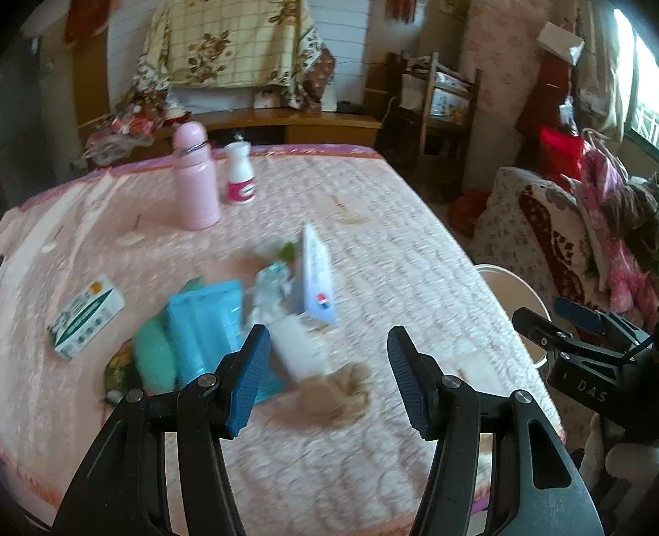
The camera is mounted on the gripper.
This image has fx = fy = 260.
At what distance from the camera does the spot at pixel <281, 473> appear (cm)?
Approx. 16.0 cm

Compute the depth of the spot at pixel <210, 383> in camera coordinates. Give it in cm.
Approx. 7.3 cm

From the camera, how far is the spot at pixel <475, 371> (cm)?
Approx. 24.3 cm

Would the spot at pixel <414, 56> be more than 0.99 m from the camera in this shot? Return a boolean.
True

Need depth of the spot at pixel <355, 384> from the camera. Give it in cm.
Approx. 18.9 cm

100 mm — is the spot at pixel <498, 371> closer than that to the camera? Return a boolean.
False

